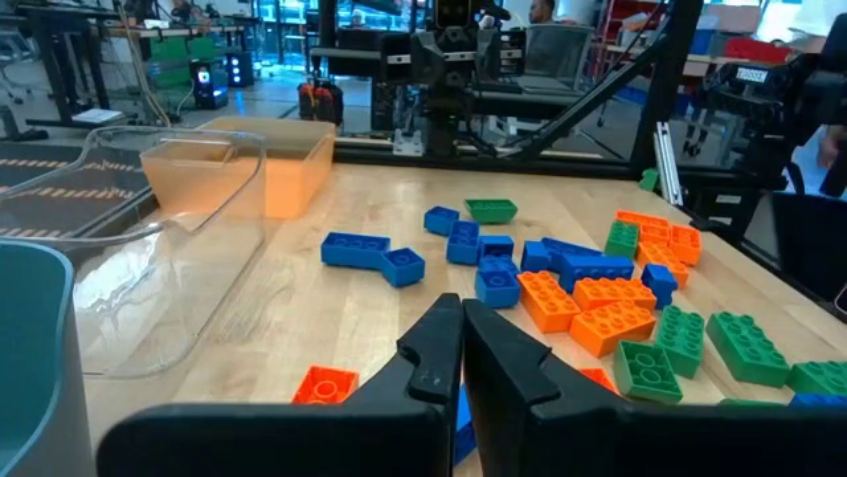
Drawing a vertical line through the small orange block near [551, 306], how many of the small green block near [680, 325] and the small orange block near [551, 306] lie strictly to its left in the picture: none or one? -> none
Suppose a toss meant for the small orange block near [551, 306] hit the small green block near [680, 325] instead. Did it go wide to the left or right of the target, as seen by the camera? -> right
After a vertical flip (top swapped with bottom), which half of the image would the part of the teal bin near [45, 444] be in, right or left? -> left
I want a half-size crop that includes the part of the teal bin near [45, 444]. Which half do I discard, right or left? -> right
